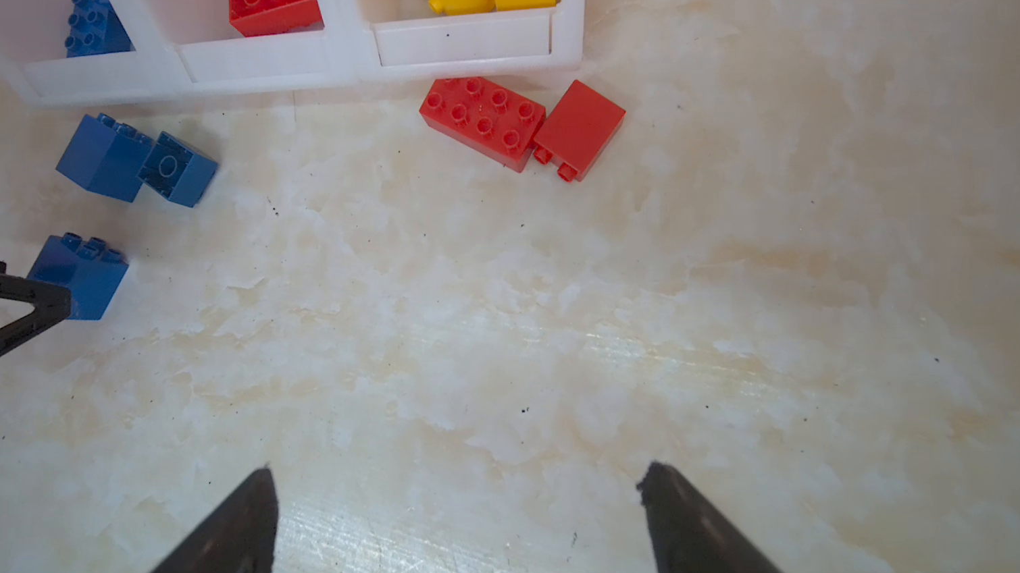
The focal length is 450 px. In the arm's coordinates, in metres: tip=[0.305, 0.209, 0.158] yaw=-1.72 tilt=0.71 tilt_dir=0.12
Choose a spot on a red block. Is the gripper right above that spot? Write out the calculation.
Red block: at (469, 110)
Going straight down, the gripper lands at: (518, 411)
Error right in the image: about -0.022 m
Error up in the image: about 0.149 m
Image right, in the arm's axes = (cos(yaw), sin(yaw)) = (cos(-1.72), sin(-1.72)) = (-0.149, -0.989)
Image up, in the arm's axes = (-sin(yaw), cos(yaw)) = (0.989, -0.149)
Move = error right * image right + error up * image up = -0.022 * (-0.149, -0.989) + 0.149 * (0.989, -0.149) = (0.151, 0.000) m
Goal = tip + move = (0.305, 0.209) + (0.151, 0.000) = (0.456, 0.209) m
Distance to move = sqrt(0.151^2 + 0.000^2) = 0.151 m
Lined up (within 0.02 m)? 0.151 >= 0.02, so no
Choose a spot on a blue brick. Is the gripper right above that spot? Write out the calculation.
Blue brick: at (82, 264)
Going straight down, the gripper lands at: (518, 411)
Error right in the image: about -0.259 m
Error up in the image: about 0.072 m
Image right, in the arm's axes = (cos(yaw), sin(yaw)) = (cos(-1.72), sin(-1.72)) = (-0.149, -0.989)
Image up, in the arm's axes = (-sin(yaw), cos(yaw)) = (0.989, -0.149)
Move = error right * image right + error up * image up = -0.259 * (-0.149, -0.989) + 0.072 * (0.989, -0.149) = (0.110, 0.245) m
Goal = tip + move = (0.305, 0.209) + (0.110, 0.245) = (0.415, 0.454) m
Distance to move = sqrt(0.110^2 + 0.245^2) = 0.269 m
Lined up (within 0.02 m)? 0.269 >= 0.02, so no
